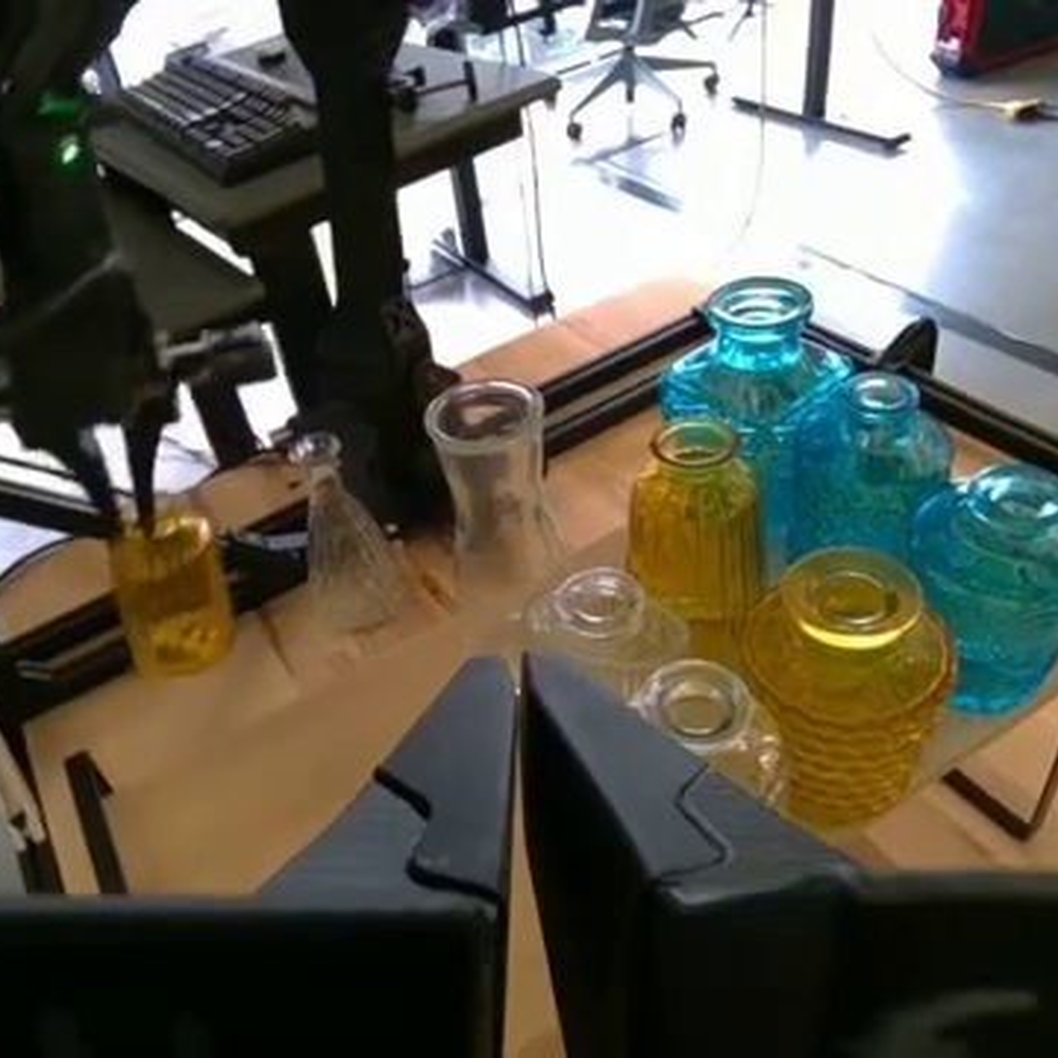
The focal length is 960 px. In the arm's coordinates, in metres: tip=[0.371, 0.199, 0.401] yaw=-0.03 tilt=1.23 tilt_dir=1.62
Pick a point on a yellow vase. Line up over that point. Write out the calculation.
Yellow vase: at (850, 662)
Going straight down, the gripper lands: below the image
Error right in the image ≈ 0.094 m
Error up in the image ≈ 0.142 m
Image right, in the arm's axes = (cos(yaw), sin(yaw)) = (cos(-0.03), sin(-0.03)) = (1.000, -0.030)
Image up, in the arm's axes = (-sin(yaw), cos(yaw)) = (0.030, 1.000)
Move = error right × image right + error up × image up = 0.094 × (1.000, -0.030) + 0.142 × (0.030, 1.000) = (0.098, 0.139) m
New position = tip + move = (0.371, 0.199) + (0.098, 0.139) = (0.469, 0.338) m
Length of the move = √(0.098² + 0.139²) = 0.170 m
Lined up before moving (within 0.02 m)? 0.170 ≥ 0.02, so no
